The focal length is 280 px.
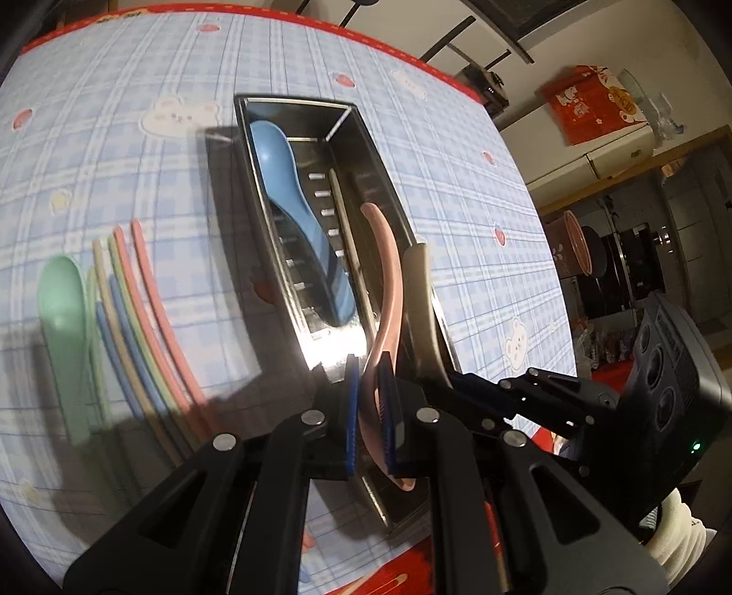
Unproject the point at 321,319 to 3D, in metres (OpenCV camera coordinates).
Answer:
(-0.028, 0.016, 0.175)

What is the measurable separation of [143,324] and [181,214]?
0.069m

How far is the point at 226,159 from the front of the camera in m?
0.162

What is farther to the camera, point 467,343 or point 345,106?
point 467,343

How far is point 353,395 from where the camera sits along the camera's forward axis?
9.2cm

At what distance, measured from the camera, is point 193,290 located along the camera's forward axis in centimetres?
13.7

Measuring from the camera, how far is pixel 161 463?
0.100m

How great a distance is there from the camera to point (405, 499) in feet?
0.478

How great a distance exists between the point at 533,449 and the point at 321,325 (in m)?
0.139

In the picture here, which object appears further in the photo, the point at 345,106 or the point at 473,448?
the point at 345,106

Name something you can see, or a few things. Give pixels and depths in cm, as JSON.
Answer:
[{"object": "pink spoon", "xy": [389, 284], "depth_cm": 13.1}, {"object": "long steel utensil tray", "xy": [386, 184], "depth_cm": 18.0}, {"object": "beige spoon", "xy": [422, 311], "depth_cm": 15.4}, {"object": "blue checked cloth", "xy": [481, 228], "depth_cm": 31.2}, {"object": "single beige chopstick", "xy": [349, 238], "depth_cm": 19.8}, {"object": "blue spoon", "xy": [293, 206], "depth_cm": 16.5}]

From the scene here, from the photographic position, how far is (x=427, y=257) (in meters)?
0.159

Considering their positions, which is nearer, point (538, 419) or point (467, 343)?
point (538, 419)

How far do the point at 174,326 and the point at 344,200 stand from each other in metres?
0.148

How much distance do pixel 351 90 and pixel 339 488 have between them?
0.366 metres

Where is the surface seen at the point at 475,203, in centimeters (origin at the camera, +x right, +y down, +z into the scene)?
(13.6, -11.2, 32.1)

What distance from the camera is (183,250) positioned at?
0.449 ft

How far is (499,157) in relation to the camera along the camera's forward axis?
16.97 inches
